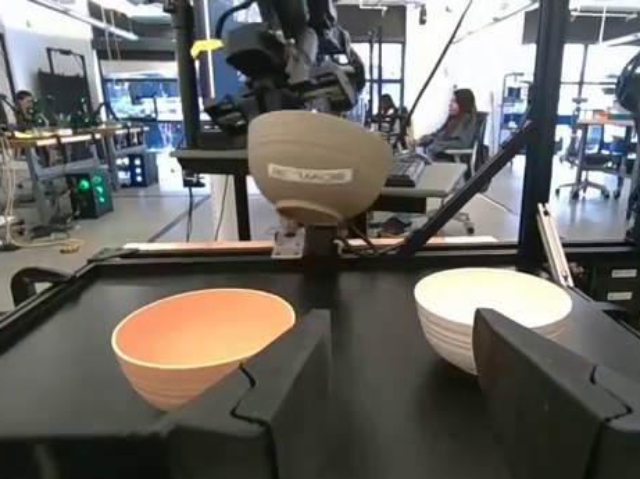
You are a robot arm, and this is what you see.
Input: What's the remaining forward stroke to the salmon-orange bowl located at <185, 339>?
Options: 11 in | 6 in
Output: 11 in
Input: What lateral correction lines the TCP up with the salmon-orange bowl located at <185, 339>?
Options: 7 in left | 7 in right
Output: 7 in left
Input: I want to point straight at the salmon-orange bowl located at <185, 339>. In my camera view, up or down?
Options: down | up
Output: down
